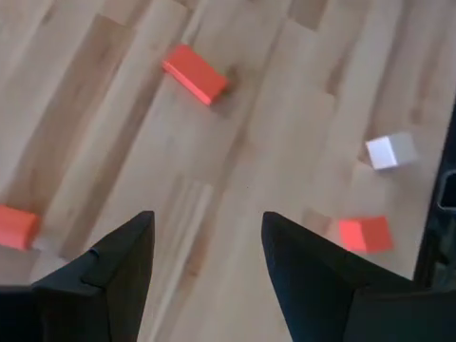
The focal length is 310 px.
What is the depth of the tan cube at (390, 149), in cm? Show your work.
Actual span ≈ 3.2 cm
Opposite edges: (387, 135), (395, 166)
Apparent span = √((395 - 387)² + (166 - 135)²) = 32 px
Depth = focal length · actual span / apparent span = 310 · 3.2 / 32 = 31.0 cm
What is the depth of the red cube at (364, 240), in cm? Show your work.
Actual span ≈ 3.2 cm
Opposite edges: (363, 218), (366, 253)
Apparent span = √((366 - 363)² + (253 - 218)²) = 35 px
Depth = focal length · actual span / apparent span = 310 · 3.2 / 35 = 28.3 cm
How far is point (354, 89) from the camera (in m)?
0.338
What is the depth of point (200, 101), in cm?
31.1
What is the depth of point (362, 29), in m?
0.351
